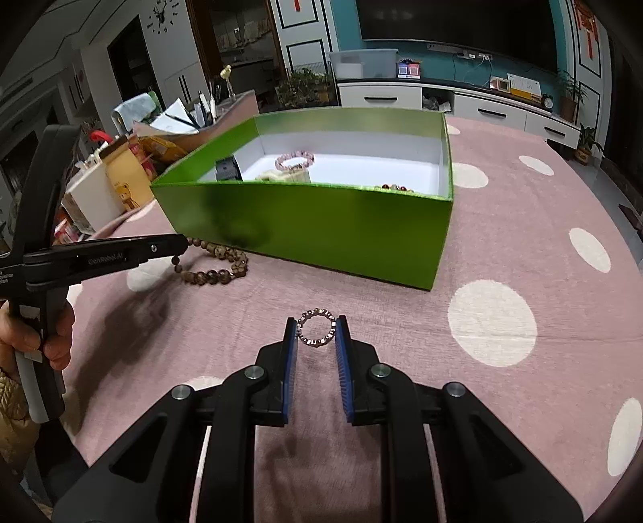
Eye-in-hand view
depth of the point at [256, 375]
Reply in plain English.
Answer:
The point at [256, 375] appears at a camera distance of 0.076 metres.
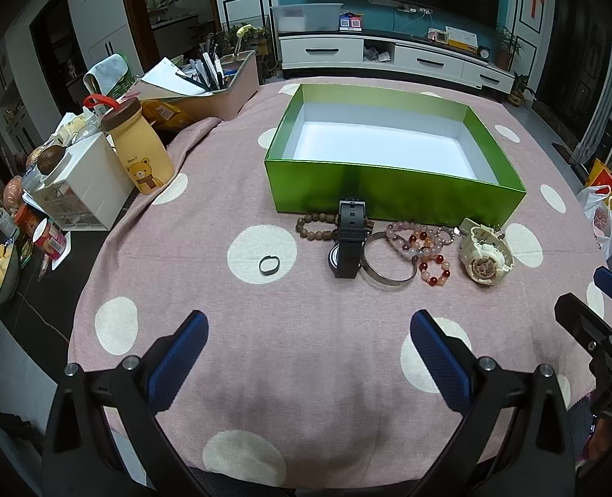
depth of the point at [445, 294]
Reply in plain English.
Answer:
The point at [445, 294] appears at a camera distance of 0.207 metres.
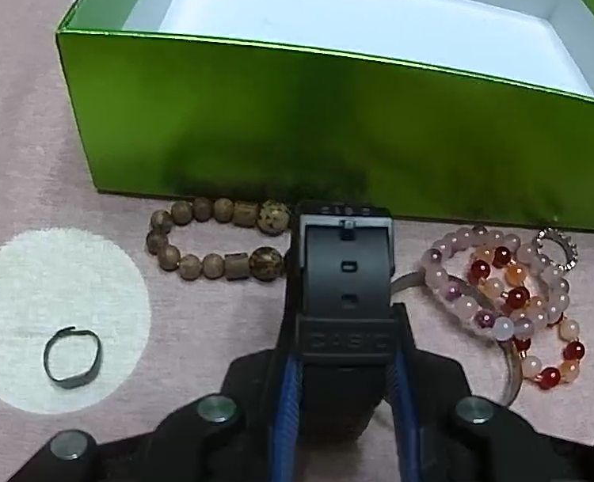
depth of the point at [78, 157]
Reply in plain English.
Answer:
The point at [78, 157] appears at a camera distance of 0.188 metres.
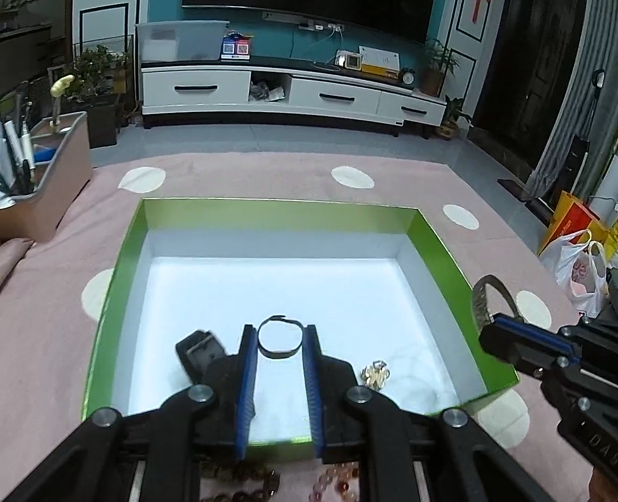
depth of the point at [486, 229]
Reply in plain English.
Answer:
The point at [486, 229] appears at a camera distance of 0.480 metres.
